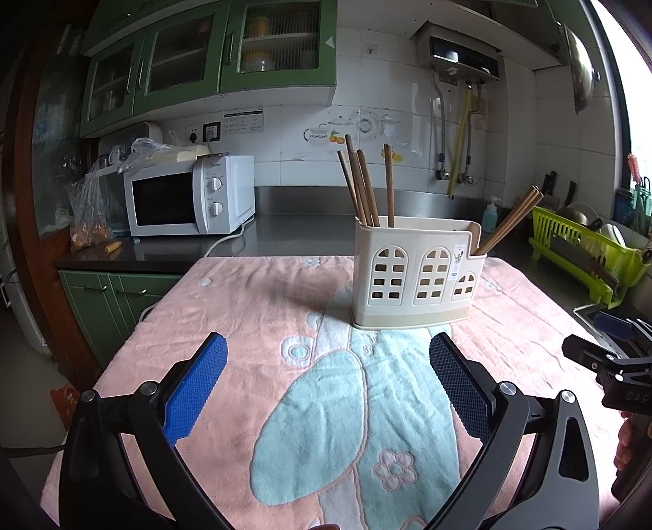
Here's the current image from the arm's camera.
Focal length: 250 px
**Question:** Is the spot at (272, 129) nearer to the camera than the spot at (206, 314), or the other way round?
A: the spot at (206, 314) B: the spot at (272, 129)
**Answer:** A

**Question:** Let me know the depth of the spot at (177, 257).
A: 118 centimetres B: 60 centimetres
**Answer:** B

**Question:** Measure the spot at (272, 129) to the spot at (430, 249), straight line.
A: 92 centimetres B: 140 centimetres
**Answer:** A

